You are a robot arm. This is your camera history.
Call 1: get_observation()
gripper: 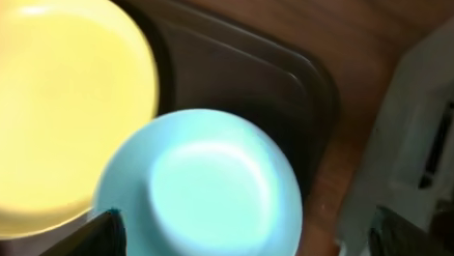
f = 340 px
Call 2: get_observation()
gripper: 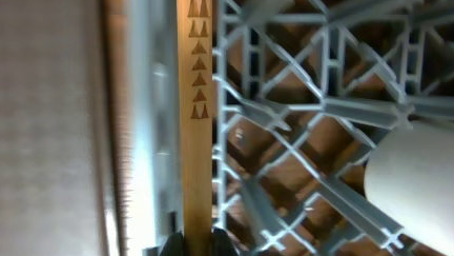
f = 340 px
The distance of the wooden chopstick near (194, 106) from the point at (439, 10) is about 19.7 centimeters.
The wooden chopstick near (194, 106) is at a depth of 8.2 centimeters.
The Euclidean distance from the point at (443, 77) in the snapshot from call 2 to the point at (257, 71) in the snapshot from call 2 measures 11.9 centimeters.
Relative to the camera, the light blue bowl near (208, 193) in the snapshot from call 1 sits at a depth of 22.6 centimeters.
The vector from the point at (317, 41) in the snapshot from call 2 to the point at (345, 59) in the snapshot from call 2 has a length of 2.2 centimeters.
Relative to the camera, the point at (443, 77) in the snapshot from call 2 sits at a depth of 23.2 centimeters.
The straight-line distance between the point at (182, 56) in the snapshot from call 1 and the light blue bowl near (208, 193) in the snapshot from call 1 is 10.5 centimeters.
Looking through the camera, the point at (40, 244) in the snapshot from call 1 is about 23.2 centimeters away.
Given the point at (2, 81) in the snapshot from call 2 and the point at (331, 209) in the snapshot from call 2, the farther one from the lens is the point at (331, 209) in the snapshot from call 2.
